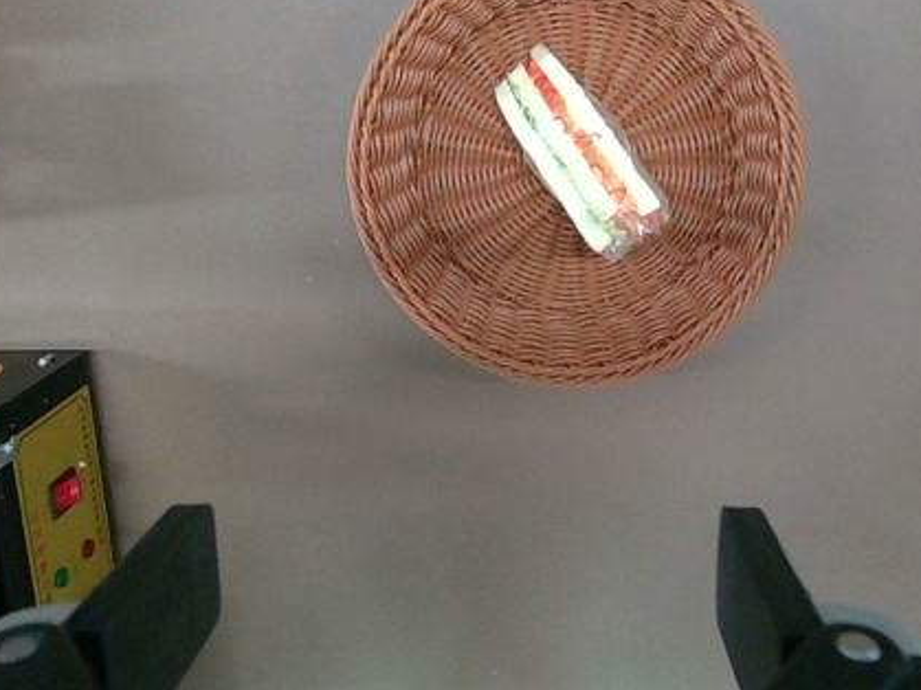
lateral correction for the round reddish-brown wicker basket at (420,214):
left
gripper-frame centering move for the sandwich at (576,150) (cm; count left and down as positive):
[-4, -5]
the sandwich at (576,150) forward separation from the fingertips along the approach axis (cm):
36
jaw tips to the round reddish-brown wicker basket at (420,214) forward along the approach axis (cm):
44
